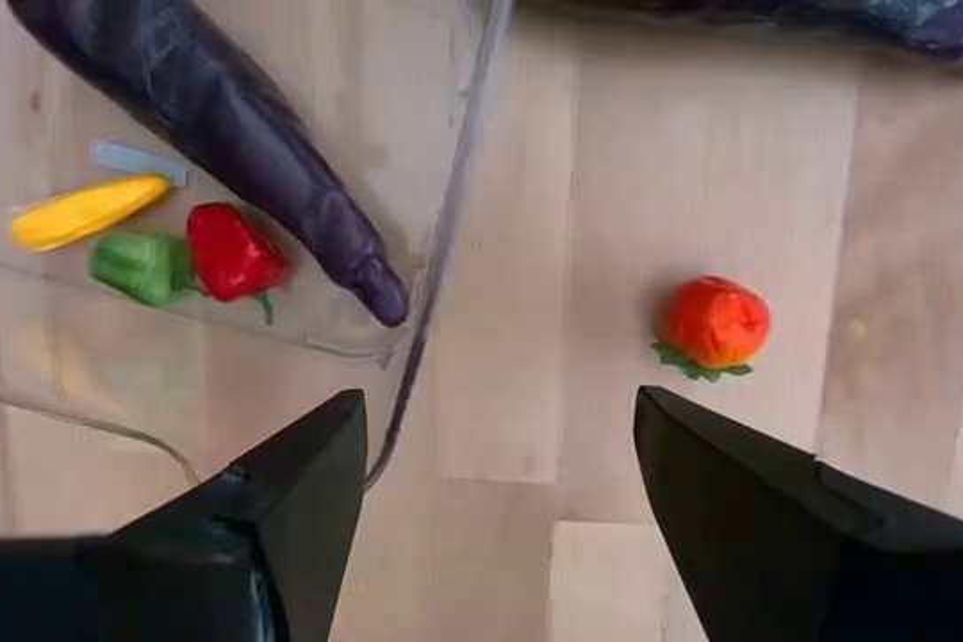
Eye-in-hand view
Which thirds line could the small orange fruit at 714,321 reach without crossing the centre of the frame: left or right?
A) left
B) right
B
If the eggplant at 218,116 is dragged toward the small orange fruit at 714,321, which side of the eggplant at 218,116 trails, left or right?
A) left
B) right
A
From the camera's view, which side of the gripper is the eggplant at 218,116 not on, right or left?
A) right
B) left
A
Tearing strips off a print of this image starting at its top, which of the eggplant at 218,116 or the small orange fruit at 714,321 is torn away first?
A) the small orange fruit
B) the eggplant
B
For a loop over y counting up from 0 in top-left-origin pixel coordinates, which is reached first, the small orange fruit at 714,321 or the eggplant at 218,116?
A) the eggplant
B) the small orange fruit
A
